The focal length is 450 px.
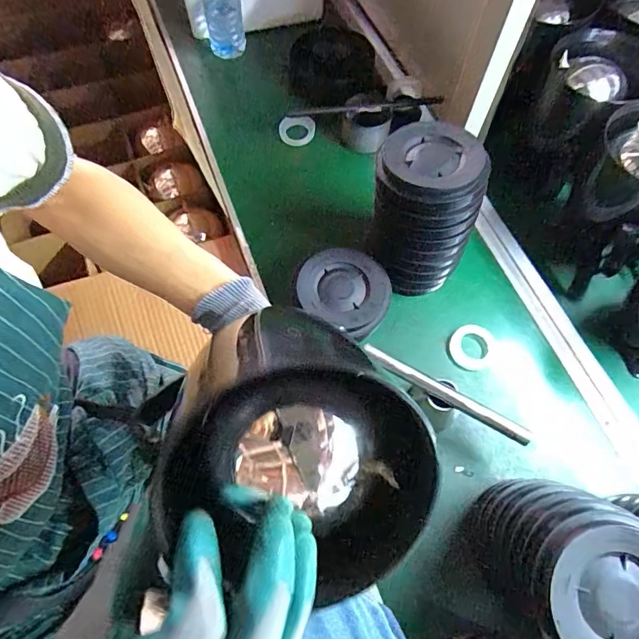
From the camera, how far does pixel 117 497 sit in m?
0.39

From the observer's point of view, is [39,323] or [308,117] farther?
[308,117]

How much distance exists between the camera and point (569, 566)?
34.7 cm

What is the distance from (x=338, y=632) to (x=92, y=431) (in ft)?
0.89

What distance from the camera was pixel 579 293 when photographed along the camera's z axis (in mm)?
624

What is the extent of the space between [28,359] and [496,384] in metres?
0.50

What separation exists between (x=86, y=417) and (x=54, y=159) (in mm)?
226

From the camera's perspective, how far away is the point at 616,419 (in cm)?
55.2

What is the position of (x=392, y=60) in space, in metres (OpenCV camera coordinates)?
(0.131, -0.467, 0.807)

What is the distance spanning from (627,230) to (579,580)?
42.9 centimetres

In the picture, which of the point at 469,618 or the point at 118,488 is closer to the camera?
the point at 118,488

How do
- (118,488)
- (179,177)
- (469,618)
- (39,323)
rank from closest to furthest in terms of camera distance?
(39,323) < (118,488) < (469,618) < (179,177)

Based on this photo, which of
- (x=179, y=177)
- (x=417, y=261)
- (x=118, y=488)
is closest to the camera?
(x=118, y=488)

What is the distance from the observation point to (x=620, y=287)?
1.917 feet

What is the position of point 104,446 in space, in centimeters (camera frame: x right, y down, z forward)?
(-19.3, 11.4, 40.6)

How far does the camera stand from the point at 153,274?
401mm

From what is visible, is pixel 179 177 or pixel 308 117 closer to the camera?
pixel 308 117

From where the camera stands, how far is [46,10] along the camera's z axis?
3.205ft

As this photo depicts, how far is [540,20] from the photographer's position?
0.61 metres

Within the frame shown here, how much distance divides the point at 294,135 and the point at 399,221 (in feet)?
1.05

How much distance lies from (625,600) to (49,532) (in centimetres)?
45.8

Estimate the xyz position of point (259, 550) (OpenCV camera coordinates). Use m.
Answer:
(-0.026, 0.101, 0.198)

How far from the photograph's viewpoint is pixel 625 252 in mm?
578
